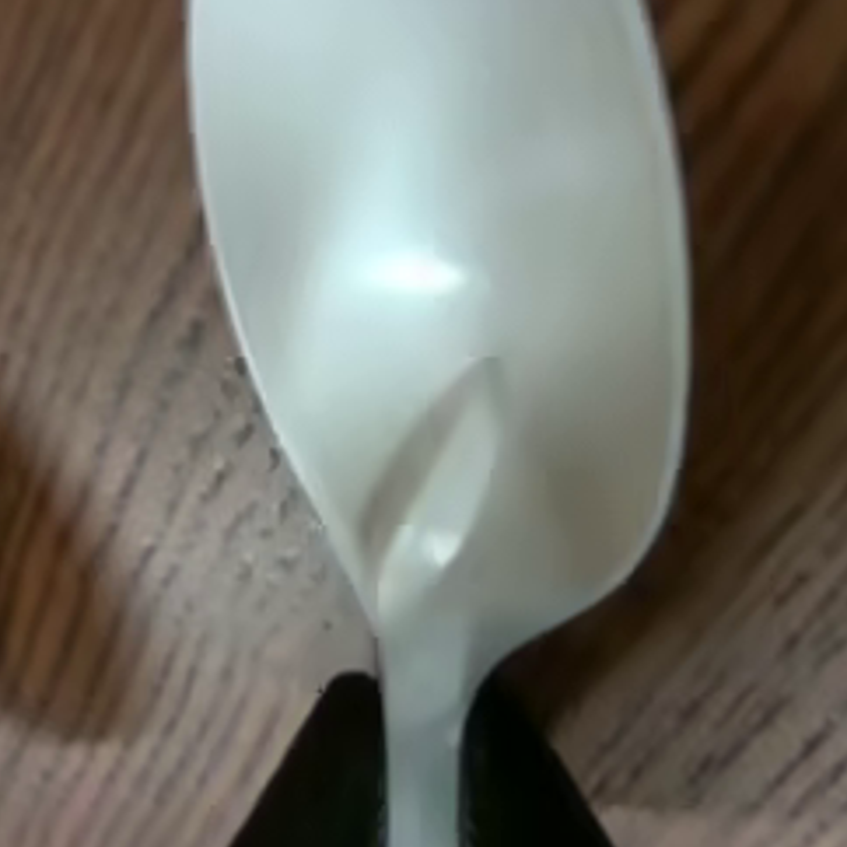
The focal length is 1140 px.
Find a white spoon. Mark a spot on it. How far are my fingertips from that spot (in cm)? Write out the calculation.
Where the fingertips would meet: pixel (421, 727), depth ≈ 9.5 cm
White spoon: pixel (435, 211), depth ≈ 7.8 cm
Ahead = object depth - fingertip depth = 7.8 - 9.5 = -1.7 cm
Right of the fingertips ≈ 0.1 cm
Down from the fingertips ≈ -4.2 cm
Straight-line distance = √(ahead² + right² + down²) = √((-1.7)² + 0.1² + (-4.2)²) = 4.5 cm
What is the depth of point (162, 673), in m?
0.105
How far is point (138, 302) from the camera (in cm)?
9.2
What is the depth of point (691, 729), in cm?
9.0
